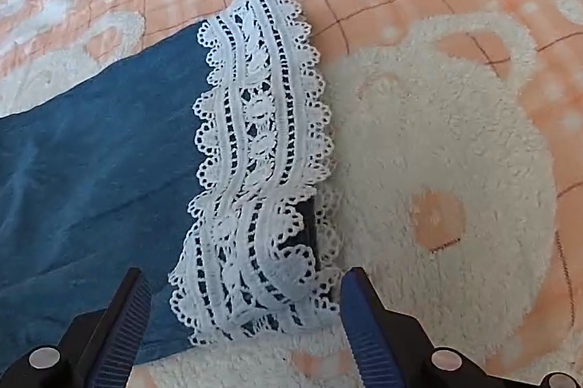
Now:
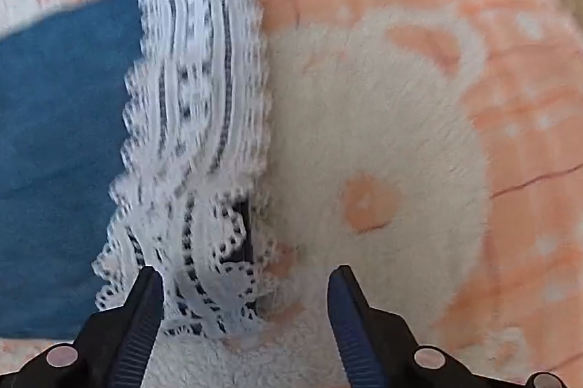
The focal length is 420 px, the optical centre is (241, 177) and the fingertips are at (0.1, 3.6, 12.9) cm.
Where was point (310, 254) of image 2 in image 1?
[385, 278]
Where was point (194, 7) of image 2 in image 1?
[249, 36]
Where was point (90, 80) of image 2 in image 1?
[161, 115]
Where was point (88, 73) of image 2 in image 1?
[158, 109]
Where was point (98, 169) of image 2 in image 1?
[176, 191]
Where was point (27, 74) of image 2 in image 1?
[99, 118]
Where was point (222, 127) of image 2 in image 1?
[288, 139]
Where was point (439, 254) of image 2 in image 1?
[511, 262]
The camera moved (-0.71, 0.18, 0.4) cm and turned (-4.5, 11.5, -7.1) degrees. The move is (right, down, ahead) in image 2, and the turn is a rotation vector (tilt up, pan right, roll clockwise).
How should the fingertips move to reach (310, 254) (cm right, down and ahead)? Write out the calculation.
In image 1: (385, 278)
Lens distortion: too large to triangulate
Depth ≈ 15.5 cm
Right of the camera = (x − centre x) × depth ÷ focal length = (310 − 241) × 15.5 ÷ 420 = 2.5 cm
Down from the camera = (y − centre y) × depth ÷ focal length = (254 − 177) × 15.5 ÷ 420 = 2.8 cm
From the fingertips = (right, down, depth) − fingertips = (2.5, 2.8, 15.5) − (0.1, 3.6, 12.9) = (2.4, -0.8, 2.6) cm
Between the fingers? no
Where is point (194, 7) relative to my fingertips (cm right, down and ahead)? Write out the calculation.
In image 1: (249, 36)
Lens distortion: too large to triangulate
Depth ≈ 21.1 cm
Right of the camera ≈ -2.5 cm
Down from the camera ≈ -9.1 cm
From the fingertips = (right, down, depth) − fingertips = (-2.5, -9.1, 21.1) − (0.1, 3.6, 12.9) = (-2.6, -12.7, 8.2) cm
Between the fingers? no
